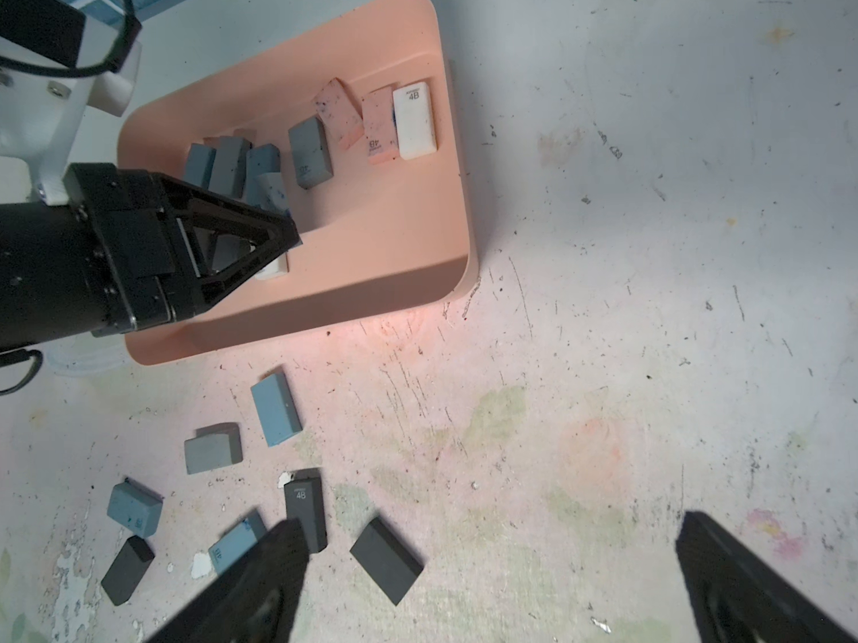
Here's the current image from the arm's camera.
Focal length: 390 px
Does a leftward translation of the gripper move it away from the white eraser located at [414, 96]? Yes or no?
no
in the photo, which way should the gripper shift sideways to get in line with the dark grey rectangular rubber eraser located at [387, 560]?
left
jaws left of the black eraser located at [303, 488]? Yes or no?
no
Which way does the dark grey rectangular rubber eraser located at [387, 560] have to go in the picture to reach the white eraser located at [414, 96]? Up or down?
up
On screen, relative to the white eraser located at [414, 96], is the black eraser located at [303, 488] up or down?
down
